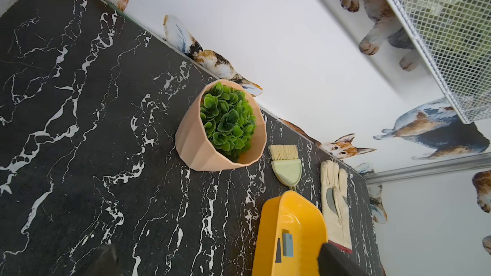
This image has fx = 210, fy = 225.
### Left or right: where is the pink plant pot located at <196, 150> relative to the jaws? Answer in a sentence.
For alignment with the pink plant pot located at <196, 150>, the direction of travel is left.

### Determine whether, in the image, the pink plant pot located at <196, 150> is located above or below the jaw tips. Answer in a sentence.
The pink plant pot located at <196, 150> appears above the jaw tips in the image.

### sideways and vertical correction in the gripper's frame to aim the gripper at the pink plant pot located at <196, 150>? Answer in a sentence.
To center the pink plant pot located at <196, 150> on the tool axis, the gripper moves 0.036 m left and 0.071 m down.

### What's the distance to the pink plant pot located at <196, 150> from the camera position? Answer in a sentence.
The distance between the lens and the pink plant pot located at <196, 150> is 0.316 m.

